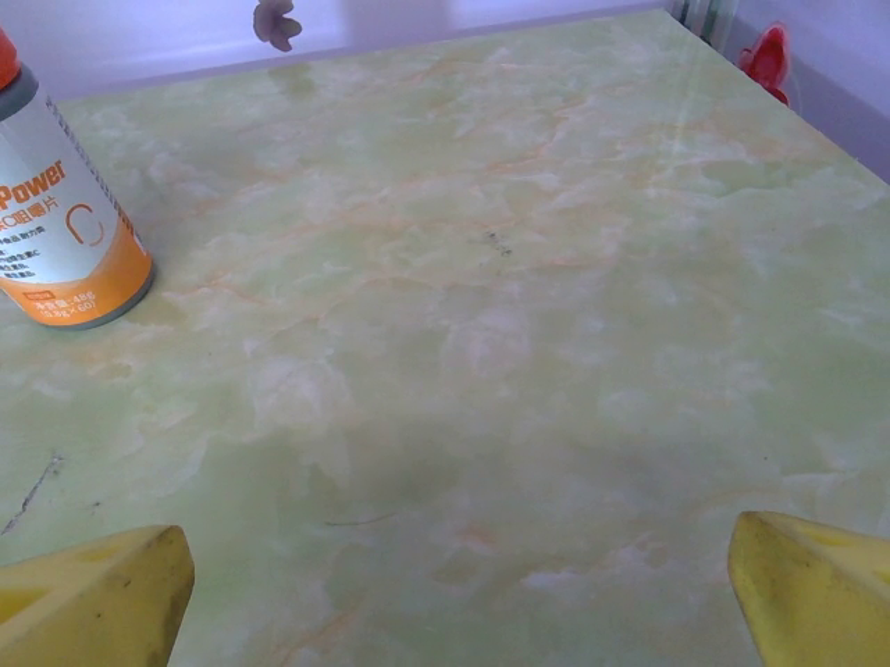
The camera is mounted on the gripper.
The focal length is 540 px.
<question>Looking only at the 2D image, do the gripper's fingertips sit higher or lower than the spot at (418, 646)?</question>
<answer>higher</answer>
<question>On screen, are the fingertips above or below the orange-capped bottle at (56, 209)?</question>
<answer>below</answer>
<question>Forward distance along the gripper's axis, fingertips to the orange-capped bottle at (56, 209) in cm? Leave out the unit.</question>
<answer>11.8</answer>
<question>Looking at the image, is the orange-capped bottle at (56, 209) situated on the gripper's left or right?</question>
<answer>left</answer>
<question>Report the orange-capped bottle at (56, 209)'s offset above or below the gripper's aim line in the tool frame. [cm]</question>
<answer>up by 3.4</answer>
